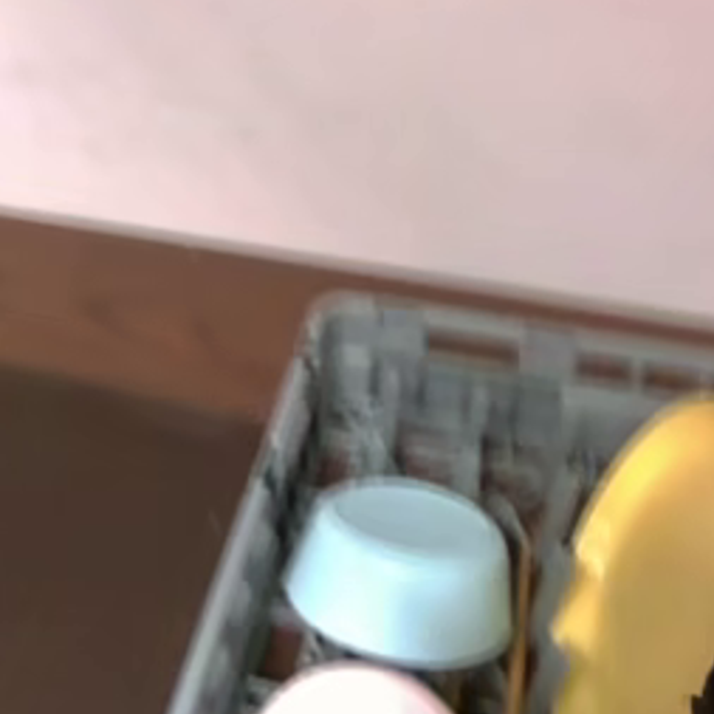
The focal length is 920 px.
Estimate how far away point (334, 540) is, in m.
0.455
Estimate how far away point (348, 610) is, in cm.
44.0
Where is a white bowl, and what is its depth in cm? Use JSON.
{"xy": [396, 577], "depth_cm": 43.3}
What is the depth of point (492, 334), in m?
0.580
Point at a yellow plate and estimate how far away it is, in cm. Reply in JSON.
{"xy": [690, 537], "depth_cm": 44.8}
